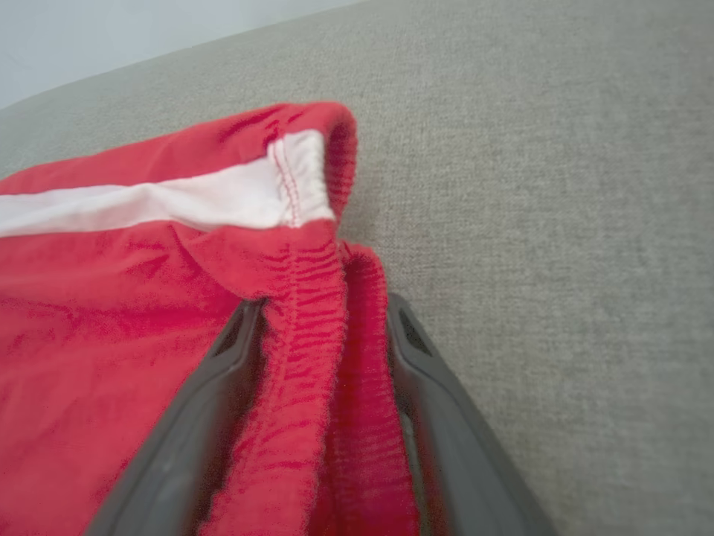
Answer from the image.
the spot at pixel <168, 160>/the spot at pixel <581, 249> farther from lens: The spot at pixel <168, 160>.
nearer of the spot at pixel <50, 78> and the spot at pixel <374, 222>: The spot at pixel <374, 222>.
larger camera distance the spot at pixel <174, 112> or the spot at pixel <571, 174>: The spot at pixel <174, 112>.
